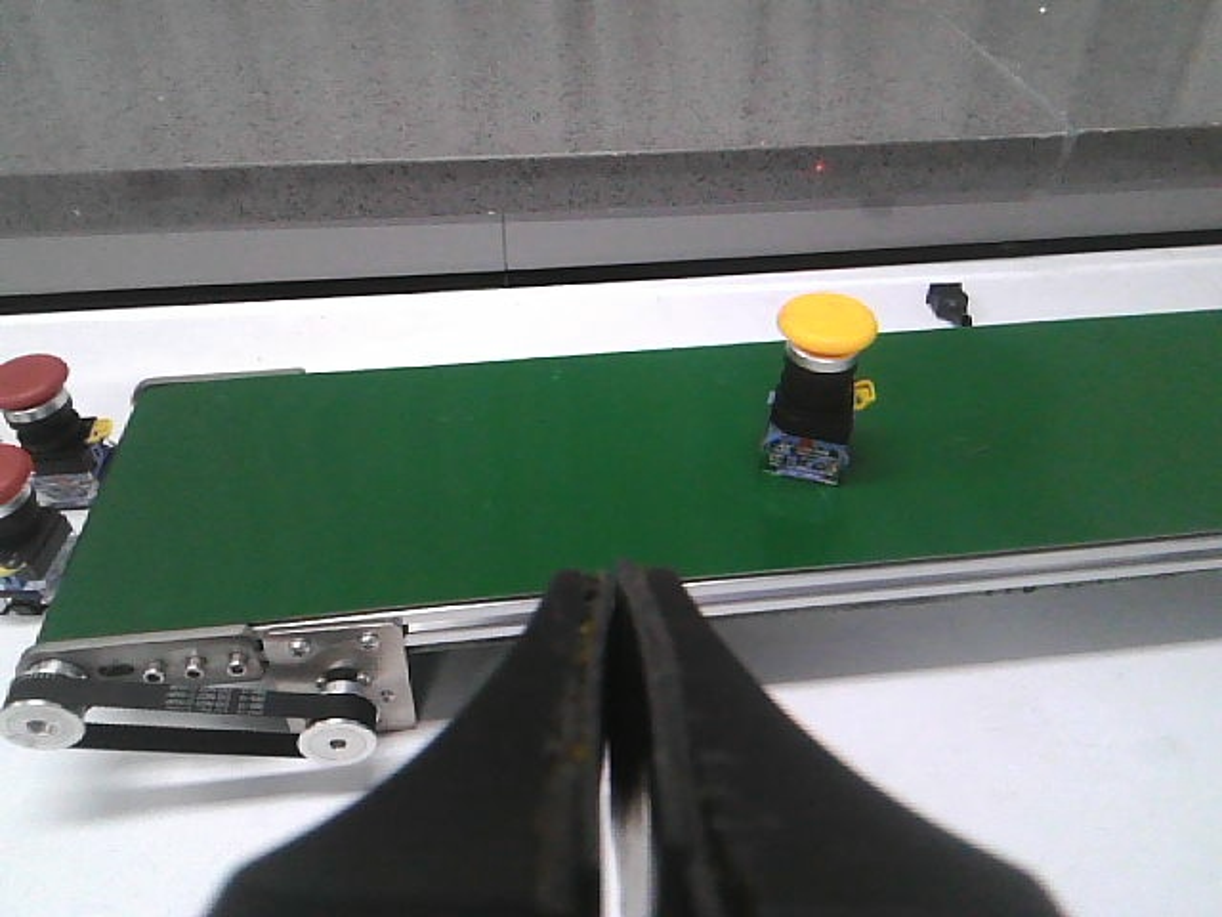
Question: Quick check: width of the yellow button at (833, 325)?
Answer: 36 mm

